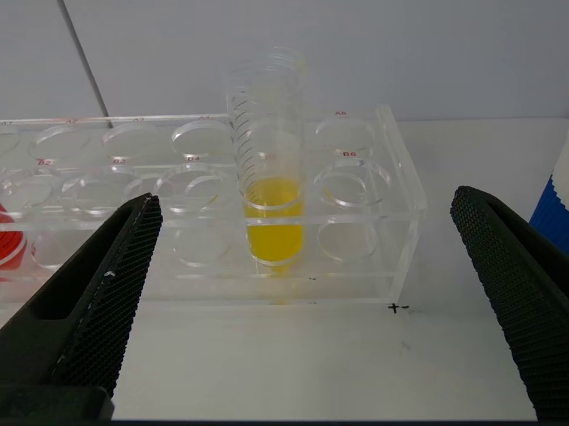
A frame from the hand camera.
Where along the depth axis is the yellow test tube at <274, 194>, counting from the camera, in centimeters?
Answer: The yellow test tube at <274, 194> sits about 17.7 centimeters away.
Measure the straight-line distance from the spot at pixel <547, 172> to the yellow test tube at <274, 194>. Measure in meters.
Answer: I get 0.221 meters.
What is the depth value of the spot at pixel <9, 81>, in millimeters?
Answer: 297 millimeters or so.
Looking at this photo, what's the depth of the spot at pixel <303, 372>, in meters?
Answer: Close to 0.181 meters.
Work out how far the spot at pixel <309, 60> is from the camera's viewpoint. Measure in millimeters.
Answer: Maybe 290 millimeters.
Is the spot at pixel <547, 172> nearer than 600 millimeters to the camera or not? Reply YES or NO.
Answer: YES
